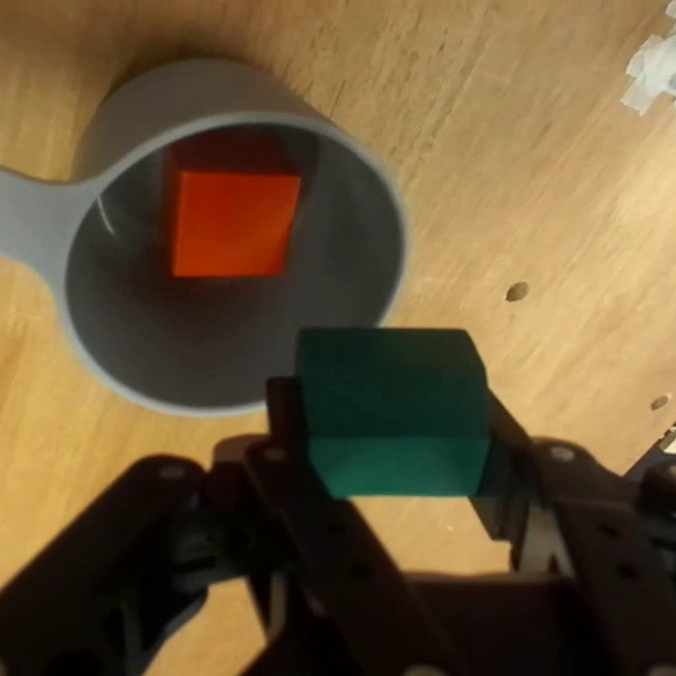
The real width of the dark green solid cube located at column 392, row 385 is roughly 40 millimetres.
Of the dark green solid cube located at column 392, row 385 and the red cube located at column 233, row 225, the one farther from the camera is the red cube.
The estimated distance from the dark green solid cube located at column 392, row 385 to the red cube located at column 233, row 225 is 64 millimetres.
